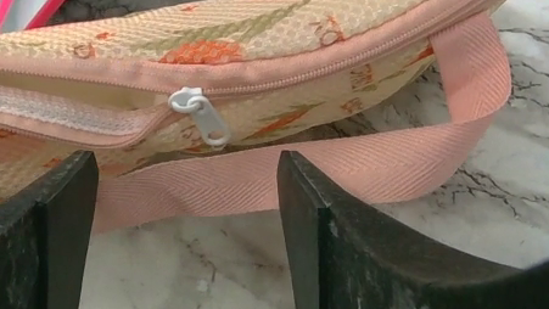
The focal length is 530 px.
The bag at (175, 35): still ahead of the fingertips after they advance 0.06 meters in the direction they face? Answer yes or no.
no

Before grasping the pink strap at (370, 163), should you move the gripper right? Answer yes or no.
yes

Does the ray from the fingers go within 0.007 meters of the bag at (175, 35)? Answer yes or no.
no

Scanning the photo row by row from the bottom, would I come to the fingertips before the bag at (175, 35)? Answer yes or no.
yes

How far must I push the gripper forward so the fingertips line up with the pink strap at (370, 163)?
0.008 meters

